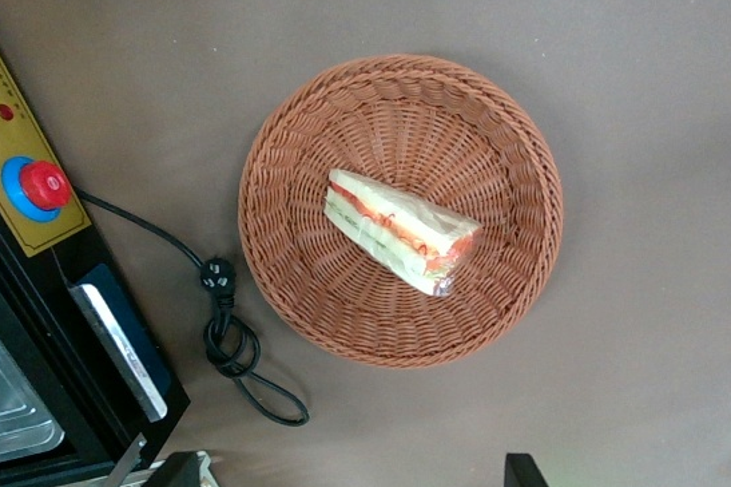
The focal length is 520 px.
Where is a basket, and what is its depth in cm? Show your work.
Pixel: (416, 123)
Opposite edges: (288, 99), (514, 325)
Size in the image = sqrt((514 - 288)**2 + (325 - 99)**2) = 320 px
Actual size ~ 29.1 cm
Depth = focal length * actual size / size in the image = 520 * 29.1 / 320 = 47.3 cm
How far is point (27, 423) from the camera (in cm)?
50.4
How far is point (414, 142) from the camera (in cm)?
47.8
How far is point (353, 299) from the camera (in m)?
0.550
